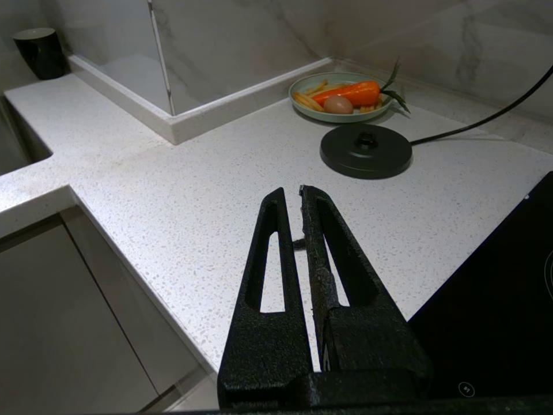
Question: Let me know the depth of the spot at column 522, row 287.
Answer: Approximately 37.4 cm.

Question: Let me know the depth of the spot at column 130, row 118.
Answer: Approximately 67.8 cm.

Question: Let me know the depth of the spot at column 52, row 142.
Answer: Approximately 62.1 cm.

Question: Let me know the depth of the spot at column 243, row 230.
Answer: Approximately 45.0 cm.

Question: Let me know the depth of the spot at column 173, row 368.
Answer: Approximately 96.5 cm.

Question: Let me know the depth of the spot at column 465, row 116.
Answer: Approximately 62.5 cm.

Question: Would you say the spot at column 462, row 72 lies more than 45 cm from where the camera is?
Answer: Yes.

